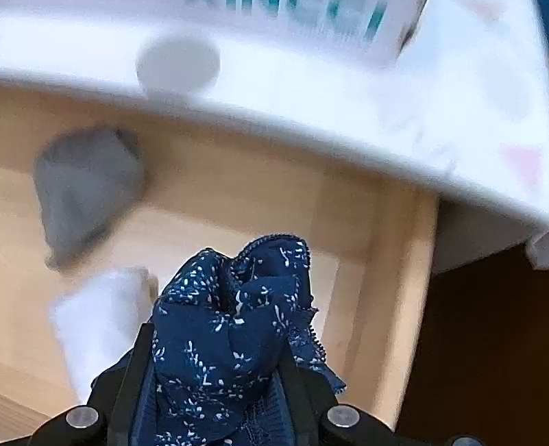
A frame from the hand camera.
### Estimate the distance between the camera and the surface at (x=361, y=16). Report lengths in millimetres. A rough figure will do. Answer in a sentence.
The surface at (x=361, y=16) sits about 147 mm away.

### Measure the surface at (x=405, y=164) to the surface at (x=361, y=16), straight line. Report lengths in millimetres. A rough figure will do. Tell me briefly.
Approximately 62 mm.

### Distance to the surface at (x=163, y=194) exceeds distance to the surface at (x=290, y=127) by how much in millimetres? A rough figure will do. Tell me briefly.
131 mm.

### checking depth order, the surface at (x=341, y=420) or the surface at (x=8, y=270) nearer the camera? Answer in a sentence.
It looks like the surface at (x=341, y=420) is nearer.

### does the surface at (x=405, y=164) sit closer to the lens than the surface at (x=74, y=335) does
yes

### what's the real distance the surface at (x=341, y=420) to the surface at (x=290, y=127)
Report lengths in millimetres. A rough figure will do. Tell me briefly.
Straight line: 119 mm.

